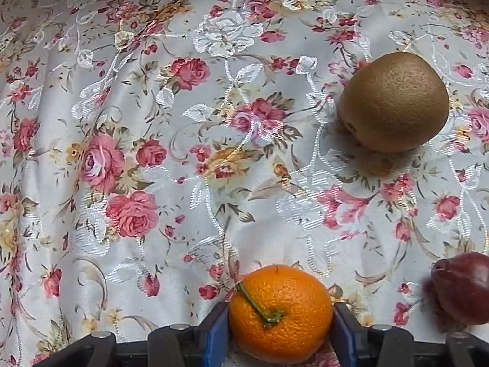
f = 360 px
Input: If the wrist camera rolled 180 degrees about its lens axis, on which side of the mandarin near (280, 309) would the plum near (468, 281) appear, right or left?
Output: left
Input: Suppose a tracker confused the two and placed the plum at the mandarin near (280, 309)'s location. In the image, is its error toward the right or left?
Output: left
